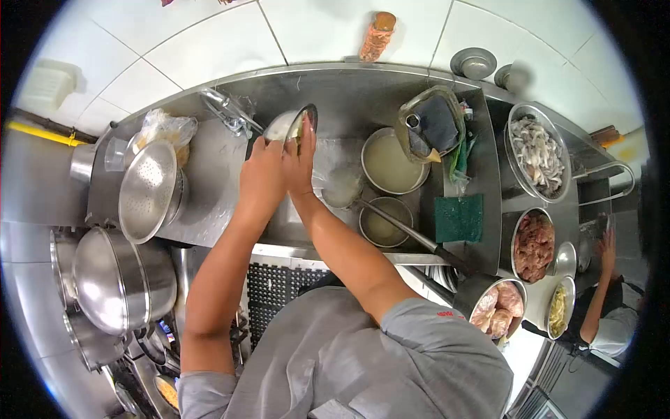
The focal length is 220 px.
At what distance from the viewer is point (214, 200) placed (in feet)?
1.690

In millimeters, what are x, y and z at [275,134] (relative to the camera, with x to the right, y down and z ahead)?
(-90, -133, 345)

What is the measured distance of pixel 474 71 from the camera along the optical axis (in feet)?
0.948

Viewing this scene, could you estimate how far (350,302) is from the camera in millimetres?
346

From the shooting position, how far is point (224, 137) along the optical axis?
1.768 ft

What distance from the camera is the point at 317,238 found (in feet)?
1.214

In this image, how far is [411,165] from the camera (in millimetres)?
573

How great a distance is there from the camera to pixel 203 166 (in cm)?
53.4

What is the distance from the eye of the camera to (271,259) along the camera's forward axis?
1.357 meters

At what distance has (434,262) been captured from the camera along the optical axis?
1.475 feet

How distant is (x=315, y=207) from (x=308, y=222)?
0.099 feet

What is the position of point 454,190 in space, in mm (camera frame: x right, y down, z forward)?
(292, -51, 433)

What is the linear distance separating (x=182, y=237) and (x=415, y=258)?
0.631 meters

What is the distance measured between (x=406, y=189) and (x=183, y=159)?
2.196 feet

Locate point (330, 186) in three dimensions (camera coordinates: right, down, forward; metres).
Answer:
(0.007, -0.078, 0.648)
